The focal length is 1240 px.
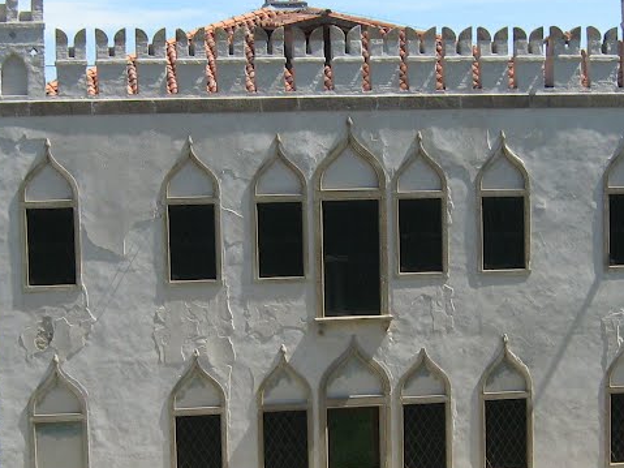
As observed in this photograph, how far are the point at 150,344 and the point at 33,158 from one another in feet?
10.3

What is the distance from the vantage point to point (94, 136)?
1784 centimetres

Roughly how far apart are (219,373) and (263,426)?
1.03 metres

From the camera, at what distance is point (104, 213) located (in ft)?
58.6

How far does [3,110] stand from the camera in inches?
696

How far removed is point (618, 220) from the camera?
19.1 m

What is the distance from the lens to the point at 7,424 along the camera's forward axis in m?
17.5

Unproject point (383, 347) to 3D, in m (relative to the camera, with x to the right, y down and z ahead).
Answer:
(1.07, 1.69, 18.41)

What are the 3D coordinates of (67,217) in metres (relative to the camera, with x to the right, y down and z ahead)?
(-3.53, -0.24, 17.81)

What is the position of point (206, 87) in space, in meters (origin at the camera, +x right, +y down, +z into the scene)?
(-1.54, -2.12, 18.18)

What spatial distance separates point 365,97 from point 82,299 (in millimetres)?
5079

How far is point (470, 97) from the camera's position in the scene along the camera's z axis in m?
18.6

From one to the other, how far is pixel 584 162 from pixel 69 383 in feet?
27.5

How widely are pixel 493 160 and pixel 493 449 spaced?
4.36 m

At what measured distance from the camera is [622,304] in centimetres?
1905

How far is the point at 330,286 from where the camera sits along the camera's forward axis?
18353mm

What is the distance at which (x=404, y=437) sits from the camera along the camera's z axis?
1848 centimetres

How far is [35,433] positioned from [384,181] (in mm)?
6282
